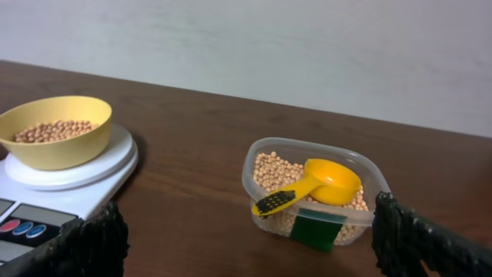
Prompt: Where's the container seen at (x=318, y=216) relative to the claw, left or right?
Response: right

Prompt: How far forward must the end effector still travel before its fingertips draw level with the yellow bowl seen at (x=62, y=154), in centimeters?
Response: 16 centimeters

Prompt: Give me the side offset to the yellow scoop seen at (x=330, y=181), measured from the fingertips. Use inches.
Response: right 4 inches

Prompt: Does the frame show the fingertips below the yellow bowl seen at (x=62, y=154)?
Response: yes

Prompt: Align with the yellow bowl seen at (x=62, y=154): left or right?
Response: left

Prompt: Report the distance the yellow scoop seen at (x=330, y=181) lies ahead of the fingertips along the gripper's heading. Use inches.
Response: 6 inches

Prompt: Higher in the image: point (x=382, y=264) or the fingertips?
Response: the fingertips

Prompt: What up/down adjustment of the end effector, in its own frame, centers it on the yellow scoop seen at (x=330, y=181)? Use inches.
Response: down 4 inches

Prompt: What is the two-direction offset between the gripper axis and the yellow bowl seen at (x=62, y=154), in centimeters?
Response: left 19 centimeters; down 5 centimeters

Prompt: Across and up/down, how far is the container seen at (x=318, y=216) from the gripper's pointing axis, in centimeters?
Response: right 7 centimeters; down 9 centimeters

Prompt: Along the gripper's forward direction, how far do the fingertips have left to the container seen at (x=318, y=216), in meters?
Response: 0.11 meters

